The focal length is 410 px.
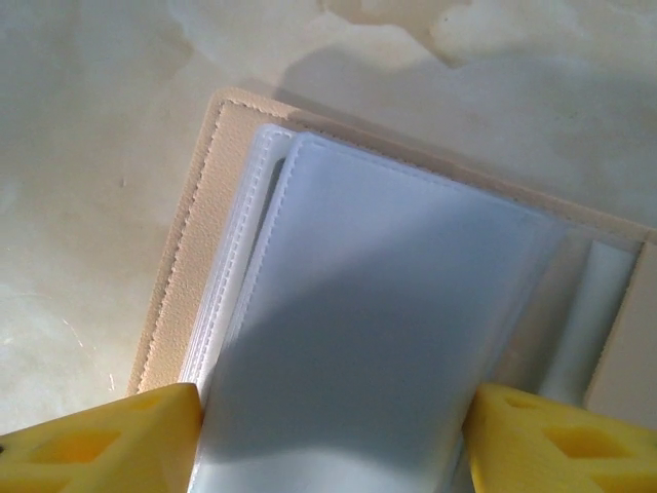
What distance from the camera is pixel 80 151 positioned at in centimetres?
10.3

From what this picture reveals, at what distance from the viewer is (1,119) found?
10.3cm

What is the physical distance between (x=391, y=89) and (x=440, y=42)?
16 millimetres

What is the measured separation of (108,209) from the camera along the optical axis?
0.103 meters

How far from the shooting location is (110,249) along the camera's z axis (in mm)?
104

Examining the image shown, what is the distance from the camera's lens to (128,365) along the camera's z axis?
0.346 ft

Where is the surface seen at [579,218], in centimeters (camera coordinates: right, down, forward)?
(6.1, -0.8, 9.8)

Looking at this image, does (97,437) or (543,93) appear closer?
(97,437)

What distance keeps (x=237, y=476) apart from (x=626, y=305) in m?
0.101

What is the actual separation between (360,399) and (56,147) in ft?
0.323

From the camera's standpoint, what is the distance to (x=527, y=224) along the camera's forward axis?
0.082 m

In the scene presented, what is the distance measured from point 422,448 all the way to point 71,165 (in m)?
0.110

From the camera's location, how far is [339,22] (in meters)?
0.098

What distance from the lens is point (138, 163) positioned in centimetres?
10.2

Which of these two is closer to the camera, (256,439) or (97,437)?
(97,437)

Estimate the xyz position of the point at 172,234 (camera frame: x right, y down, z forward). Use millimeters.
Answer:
(-40, -4, 103)

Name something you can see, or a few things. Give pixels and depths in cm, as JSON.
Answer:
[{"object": "card holder", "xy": [196, 248], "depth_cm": 10.3}]
